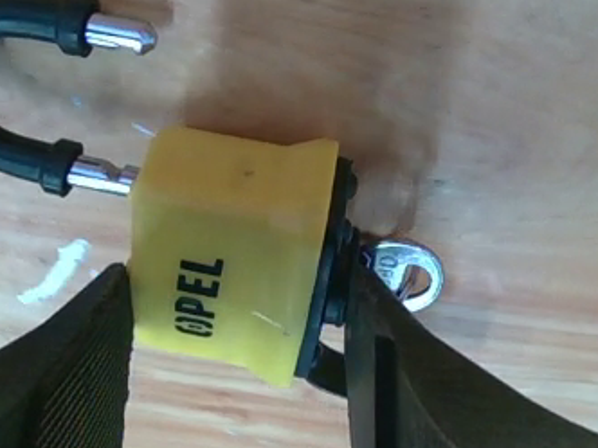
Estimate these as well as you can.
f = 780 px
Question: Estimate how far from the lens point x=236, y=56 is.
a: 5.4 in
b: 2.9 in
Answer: a

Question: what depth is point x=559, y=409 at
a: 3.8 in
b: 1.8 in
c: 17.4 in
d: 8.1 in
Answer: d

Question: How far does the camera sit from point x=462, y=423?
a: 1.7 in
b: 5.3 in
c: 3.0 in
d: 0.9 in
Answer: c

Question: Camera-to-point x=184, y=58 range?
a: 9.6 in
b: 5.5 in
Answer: b

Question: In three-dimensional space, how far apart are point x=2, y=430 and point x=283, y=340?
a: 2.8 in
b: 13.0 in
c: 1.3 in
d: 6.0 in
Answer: a

